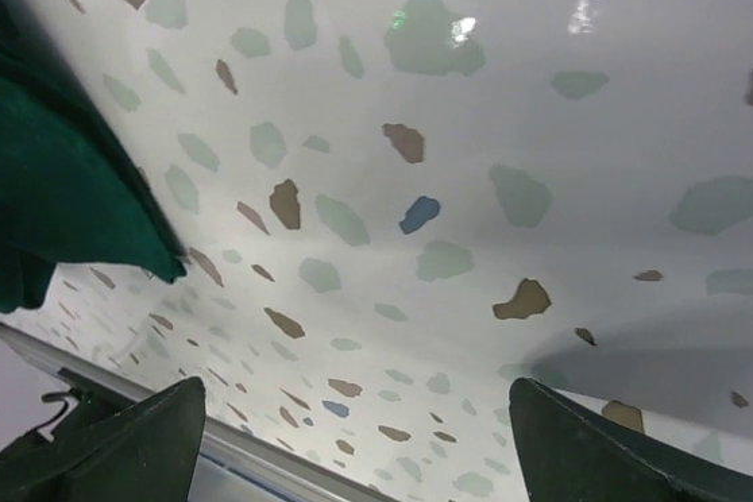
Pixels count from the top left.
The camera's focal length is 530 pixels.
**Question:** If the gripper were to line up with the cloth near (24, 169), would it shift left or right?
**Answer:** left

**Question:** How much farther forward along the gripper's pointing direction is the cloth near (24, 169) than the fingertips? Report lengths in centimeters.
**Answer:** 9.9 cm

